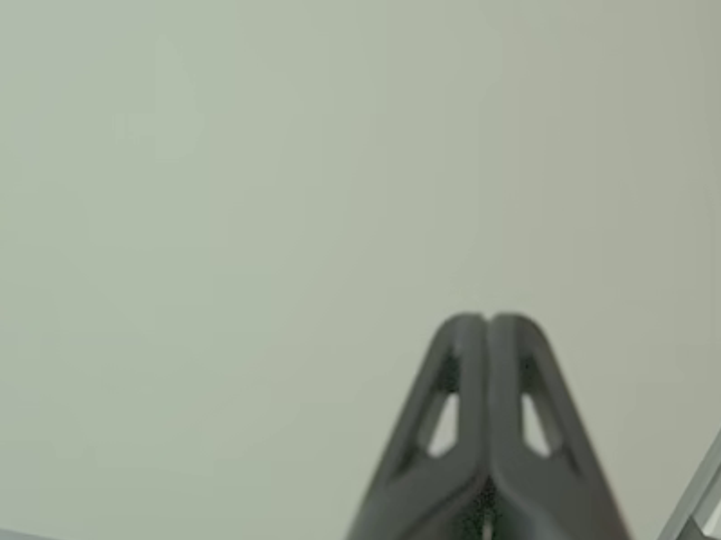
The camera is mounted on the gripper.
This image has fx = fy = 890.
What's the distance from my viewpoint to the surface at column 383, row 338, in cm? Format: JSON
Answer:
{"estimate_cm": 85.6}
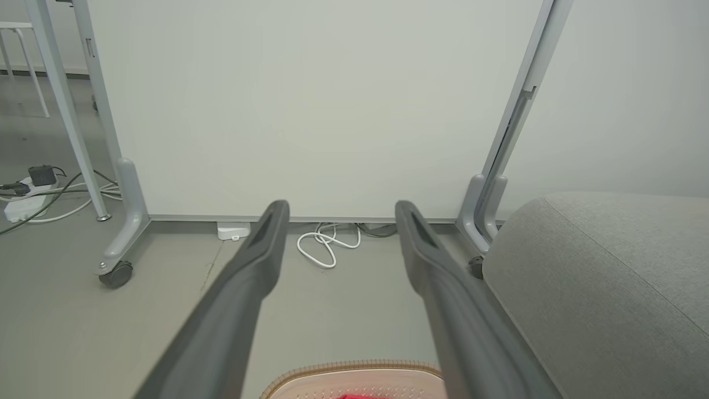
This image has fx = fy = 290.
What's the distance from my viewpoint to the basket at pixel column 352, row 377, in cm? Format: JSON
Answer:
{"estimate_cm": 42.8}
